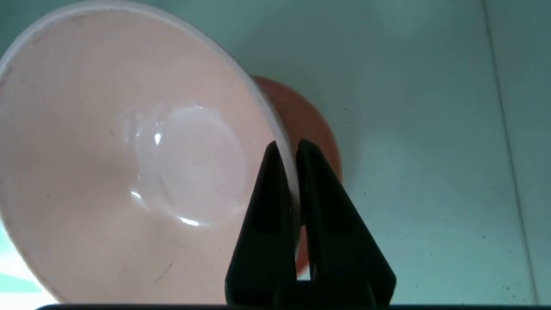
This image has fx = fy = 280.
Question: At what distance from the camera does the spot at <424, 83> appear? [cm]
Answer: 17.2

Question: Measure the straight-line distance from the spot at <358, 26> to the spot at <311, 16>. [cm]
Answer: 3.7

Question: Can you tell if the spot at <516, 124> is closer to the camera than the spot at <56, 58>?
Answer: Nope.

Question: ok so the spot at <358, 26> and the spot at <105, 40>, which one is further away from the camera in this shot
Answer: spot at <358, 26>

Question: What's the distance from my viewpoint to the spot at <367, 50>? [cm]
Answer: 19.0

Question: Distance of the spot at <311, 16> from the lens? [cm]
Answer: 21.1

